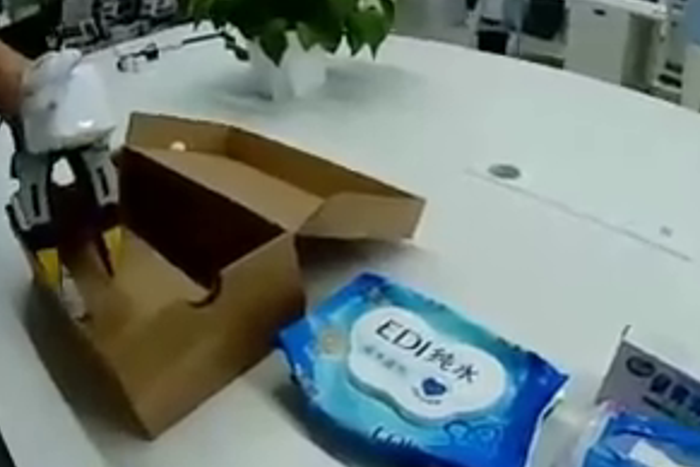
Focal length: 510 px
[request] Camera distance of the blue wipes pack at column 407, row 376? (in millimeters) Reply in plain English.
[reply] The z-distance from the camera to the blue wipes pack at column 407, row 376 is 313 millimeters.
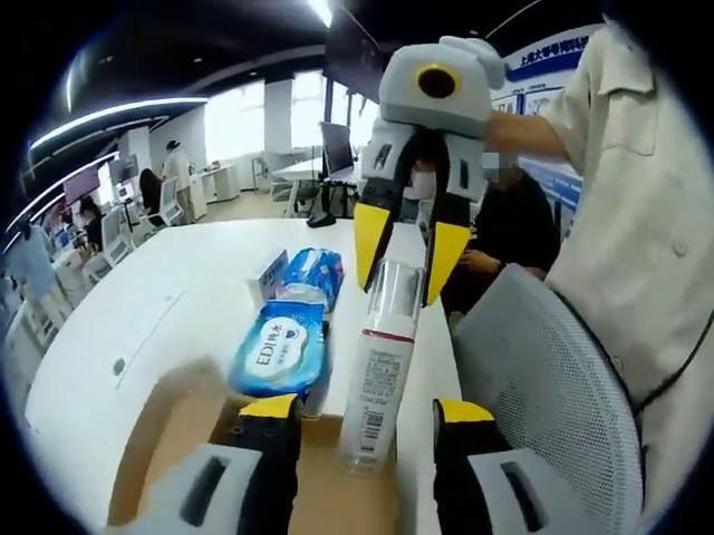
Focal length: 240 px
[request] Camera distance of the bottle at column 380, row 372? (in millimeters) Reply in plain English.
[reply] The z-distance from the camera to the bottle at column 380, row 372 is 109 millimeters.
